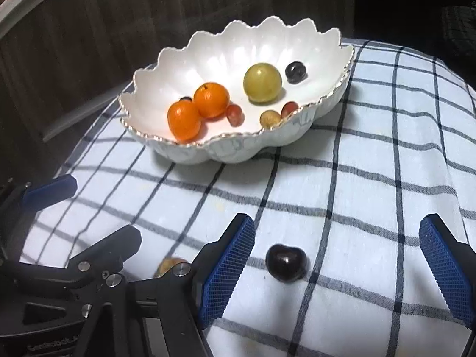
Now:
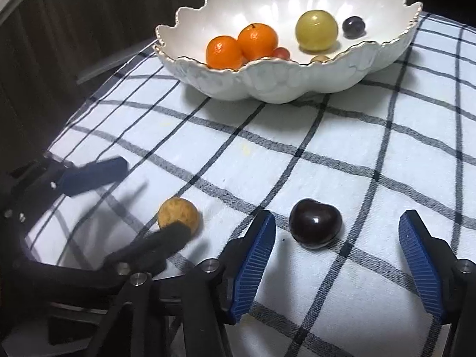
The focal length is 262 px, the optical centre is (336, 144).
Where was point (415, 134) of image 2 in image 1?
[358, 171]
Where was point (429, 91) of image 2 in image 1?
[369, 127]
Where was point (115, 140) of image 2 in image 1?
[100, 207]
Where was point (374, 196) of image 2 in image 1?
[329, 232]
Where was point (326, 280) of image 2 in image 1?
[303, 303]
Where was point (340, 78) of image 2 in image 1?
[287, 135]
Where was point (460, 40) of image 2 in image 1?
[397, 66]
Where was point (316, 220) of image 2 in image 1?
[286, 260]
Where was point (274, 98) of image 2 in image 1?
[234, 160]
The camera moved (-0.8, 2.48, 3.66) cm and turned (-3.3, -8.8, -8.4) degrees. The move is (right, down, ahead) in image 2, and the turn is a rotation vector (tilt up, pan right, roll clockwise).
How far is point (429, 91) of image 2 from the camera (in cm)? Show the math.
Same point in image 1: (369, 127)
Lens distortion: too large to triangulate
Depth by eye ≈ 23.7 cm
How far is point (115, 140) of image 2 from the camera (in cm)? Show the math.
Same point in image 1: (100, 207)
Lens distortion: too large to triangulate
Depth by eye ≈ 19.4 cm
